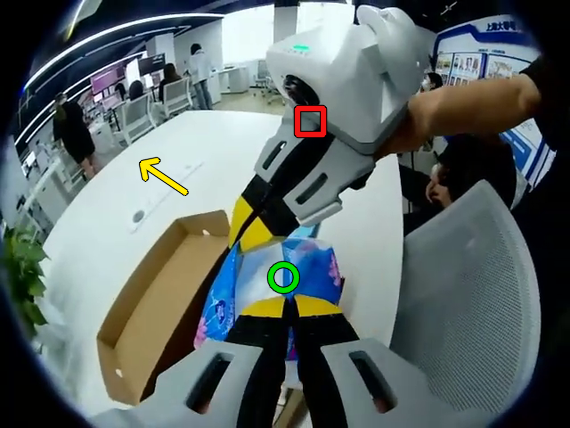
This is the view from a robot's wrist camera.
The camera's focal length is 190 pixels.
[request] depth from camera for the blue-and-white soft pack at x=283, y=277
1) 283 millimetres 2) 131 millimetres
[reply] 2
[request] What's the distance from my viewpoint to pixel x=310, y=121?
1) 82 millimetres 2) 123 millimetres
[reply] 2
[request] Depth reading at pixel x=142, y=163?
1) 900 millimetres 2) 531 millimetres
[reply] 2
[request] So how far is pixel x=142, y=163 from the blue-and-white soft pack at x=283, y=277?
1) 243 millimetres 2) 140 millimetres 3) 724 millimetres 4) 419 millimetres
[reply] 3
